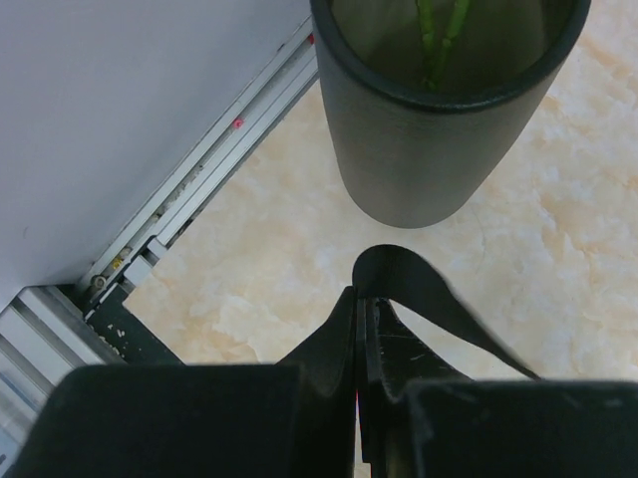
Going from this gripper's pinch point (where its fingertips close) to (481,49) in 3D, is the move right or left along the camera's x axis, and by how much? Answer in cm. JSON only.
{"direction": "right", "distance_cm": 4.2}

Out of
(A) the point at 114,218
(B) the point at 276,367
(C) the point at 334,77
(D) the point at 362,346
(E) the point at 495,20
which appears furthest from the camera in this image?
(A) the point at 114,218

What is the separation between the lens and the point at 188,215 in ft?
1.17

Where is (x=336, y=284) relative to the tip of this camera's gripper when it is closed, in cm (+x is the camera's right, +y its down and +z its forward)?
(-0.3, 1.4, 17.0)

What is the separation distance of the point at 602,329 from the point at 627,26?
8.71 inches

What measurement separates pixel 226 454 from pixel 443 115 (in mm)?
92

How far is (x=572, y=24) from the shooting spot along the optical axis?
9.6 cm

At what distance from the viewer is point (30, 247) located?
32.3 centimetres

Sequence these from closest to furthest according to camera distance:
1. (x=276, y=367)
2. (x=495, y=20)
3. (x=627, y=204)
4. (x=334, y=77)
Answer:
1. (x=276, y=367)
2. (x=334, y=77)
3. (x=495, y=20)
4. (x=627, y=204)

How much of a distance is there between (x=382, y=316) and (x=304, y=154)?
231mm

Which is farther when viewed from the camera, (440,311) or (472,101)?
(440,311)

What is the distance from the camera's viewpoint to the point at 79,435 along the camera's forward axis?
0.109 feet

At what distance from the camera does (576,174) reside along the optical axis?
29.1 cm

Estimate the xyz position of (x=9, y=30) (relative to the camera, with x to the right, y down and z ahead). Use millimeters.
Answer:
(-134, -91, 202)

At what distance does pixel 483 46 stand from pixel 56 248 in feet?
1.10

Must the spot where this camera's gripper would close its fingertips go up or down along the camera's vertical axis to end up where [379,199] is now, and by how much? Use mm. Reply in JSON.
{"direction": "up", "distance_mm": 40}

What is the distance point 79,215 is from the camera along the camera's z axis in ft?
1.11

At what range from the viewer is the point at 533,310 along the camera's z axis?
0.29 meters

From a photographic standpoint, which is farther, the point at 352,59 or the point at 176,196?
the point at 176,196

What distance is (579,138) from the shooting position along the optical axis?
29.2 cm

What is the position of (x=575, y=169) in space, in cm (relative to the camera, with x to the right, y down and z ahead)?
(18.5, -5.0, 29.2)

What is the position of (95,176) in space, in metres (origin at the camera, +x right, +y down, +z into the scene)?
(-0.157, -0.044, 0.321)

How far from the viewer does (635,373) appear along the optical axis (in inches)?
11.03

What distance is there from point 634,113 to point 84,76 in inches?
14.06

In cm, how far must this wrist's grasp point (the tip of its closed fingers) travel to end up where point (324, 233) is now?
17.5

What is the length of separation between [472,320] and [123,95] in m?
0.28

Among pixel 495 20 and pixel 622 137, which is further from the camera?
pixel 622 137
